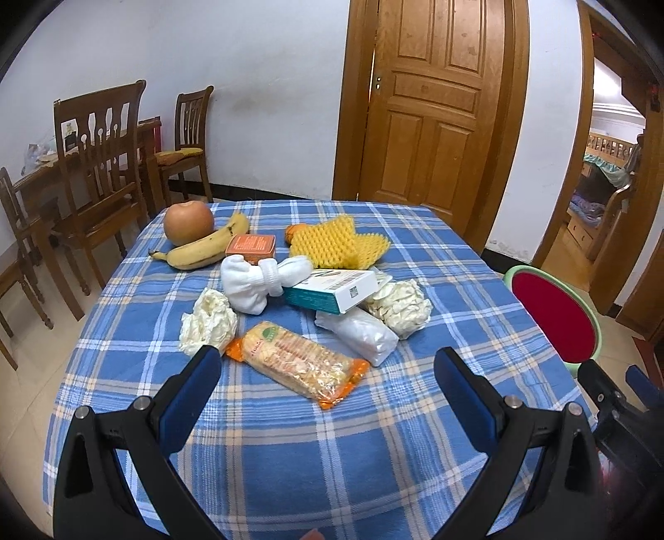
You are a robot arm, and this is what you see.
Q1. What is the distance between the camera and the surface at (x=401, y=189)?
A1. The camera is 156.0 cm from the surface at (x=401, y=189).

